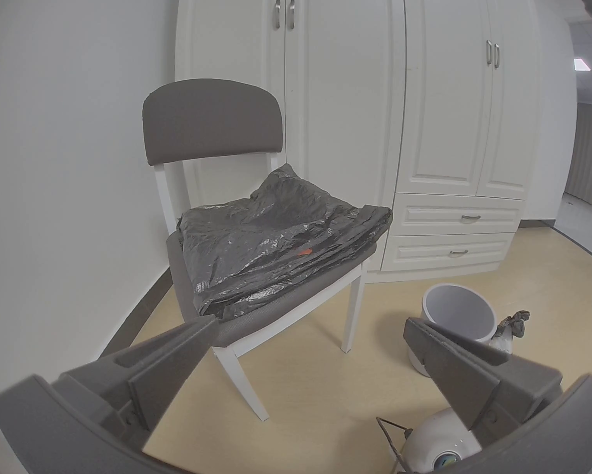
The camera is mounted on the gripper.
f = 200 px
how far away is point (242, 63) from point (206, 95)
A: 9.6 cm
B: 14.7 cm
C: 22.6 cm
C
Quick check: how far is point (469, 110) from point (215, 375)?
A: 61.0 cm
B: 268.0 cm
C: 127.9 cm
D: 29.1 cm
C
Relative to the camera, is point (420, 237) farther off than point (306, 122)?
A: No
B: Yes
B
